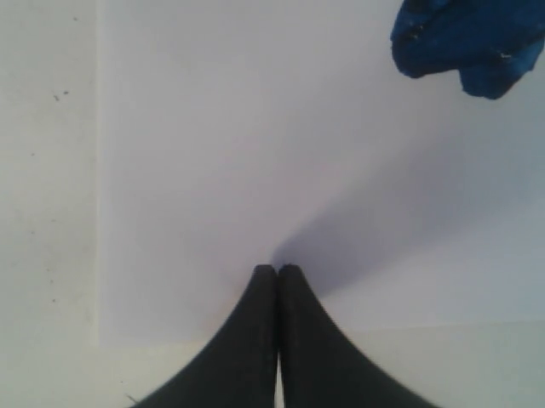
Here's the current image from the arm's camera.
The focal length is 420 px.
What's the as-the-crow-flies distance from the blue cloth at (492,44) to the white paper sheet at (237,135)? 8.1cm
